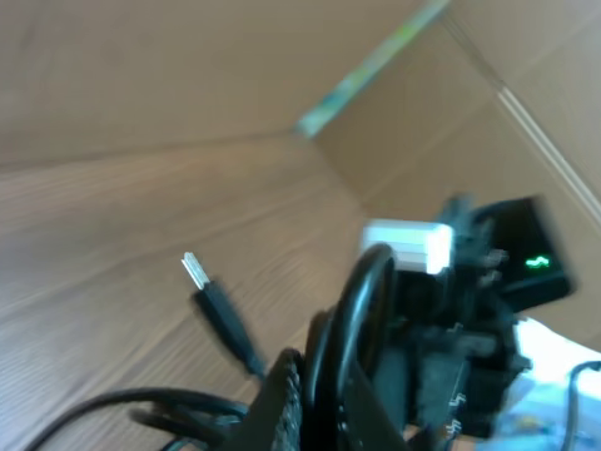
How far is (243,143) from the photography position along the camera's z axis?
85.2cm

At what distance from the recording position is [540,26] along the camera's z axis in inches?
30.45

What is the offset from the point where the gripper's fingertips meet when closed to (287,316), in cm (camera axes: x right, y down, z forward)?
(-2.5, 11.4, 57.0)

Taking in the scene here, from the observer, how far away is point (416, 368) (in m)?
0.219

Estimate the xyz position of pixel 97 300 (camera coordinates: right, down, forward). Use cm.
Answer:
(-23.1, 8.5, 47.7)

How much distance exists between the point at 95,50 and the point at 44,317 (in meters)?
0.278

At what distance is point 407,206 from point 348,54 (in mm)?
386

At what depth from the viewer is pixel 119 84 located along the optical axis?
0.491m

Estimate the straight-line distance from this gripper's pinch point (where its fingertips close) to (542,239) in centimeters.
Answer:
20.9

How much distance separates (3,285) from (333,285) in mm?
525

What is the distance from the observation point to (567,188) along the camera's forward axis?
817 mm

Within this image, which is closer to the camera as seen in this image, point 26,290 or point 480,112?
point 26,290

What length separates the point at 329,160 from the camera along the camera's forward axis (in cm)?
108.2

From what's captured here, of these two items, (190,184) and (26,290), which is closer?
(26,290)

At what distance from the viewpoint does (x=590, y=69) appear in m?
0.748

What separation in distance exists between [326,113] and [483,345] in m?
0.905

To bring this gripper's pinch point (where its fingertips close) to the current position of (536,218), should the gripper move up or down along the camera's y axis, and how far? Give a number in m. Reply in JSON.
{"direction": "up", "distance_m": 0.038}

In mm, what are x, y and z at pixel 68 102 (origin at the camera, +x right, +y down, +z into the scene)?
(-257, -137, 465)

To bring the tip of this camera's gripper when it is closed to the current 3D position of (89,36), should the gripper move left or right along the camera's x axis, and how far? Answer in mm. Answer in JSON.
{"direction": "left", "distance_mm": 208}

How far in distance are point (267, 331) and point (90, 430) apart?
268mm

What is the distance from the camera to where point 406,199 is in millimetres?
1001

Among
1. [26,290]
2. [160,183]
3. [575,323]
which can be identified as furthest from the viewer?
[575,323]

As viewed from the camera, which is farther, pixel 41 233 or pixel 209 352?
pixel 209 352

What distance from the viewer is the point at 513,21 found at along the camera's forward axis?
795 mm

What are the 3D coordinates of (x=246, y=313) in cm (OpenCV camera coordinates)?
(-8.0, 13.1, 61.2)

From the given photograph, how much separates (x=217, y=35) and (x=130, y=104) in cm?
14.2

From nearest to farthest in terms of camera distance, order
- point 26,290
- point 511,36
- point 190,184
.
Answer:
point 26,290 < point 190,184 < point 511,36
